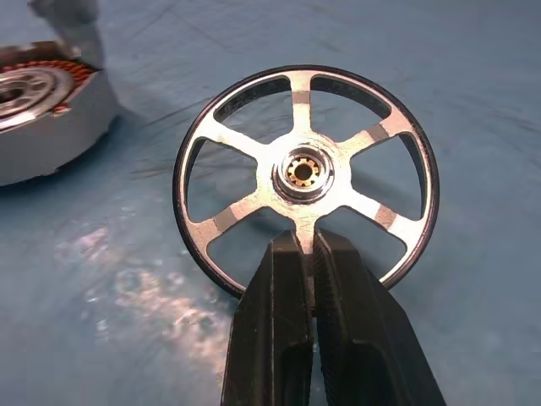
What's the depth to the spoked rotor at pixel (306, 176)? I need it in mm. 104 millimeters
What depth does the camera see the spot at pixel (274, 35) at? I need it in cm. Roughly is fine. 26 centimeters
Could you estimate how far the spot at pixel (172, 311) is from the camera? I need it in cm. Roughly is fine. 12 centimeters
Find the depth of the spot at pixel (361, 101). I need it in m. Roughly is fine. 0.11 meters
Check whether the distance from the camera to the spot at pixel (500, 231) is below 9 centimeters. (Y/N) N
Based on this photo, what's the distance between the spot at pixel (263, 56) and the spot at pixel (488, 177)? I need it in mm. 163 millimeters
